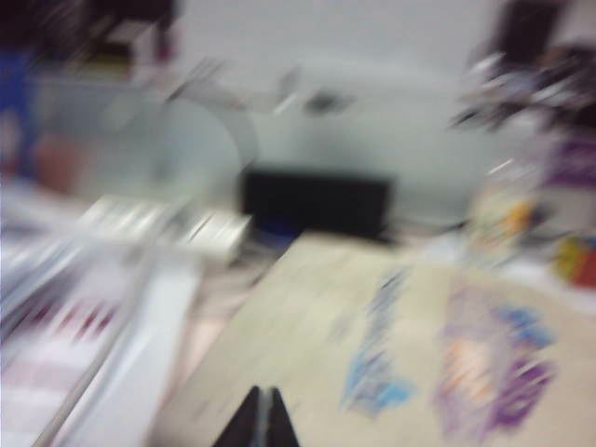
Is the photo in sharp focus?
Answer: No, it is blurry.
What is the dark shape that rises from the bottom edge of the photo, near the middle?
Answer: The gripper's fingers
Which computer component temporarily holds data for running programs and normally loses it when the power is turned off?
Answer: Random-access memory (RAM)
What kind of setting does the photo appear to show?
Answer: It shows a cluttered indoor work area with many items in front of a pale partition.
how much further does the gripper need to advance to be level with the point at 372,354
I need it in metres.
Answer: Approx. 0.191 m.
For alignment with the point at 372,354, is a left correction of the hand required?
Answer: No.
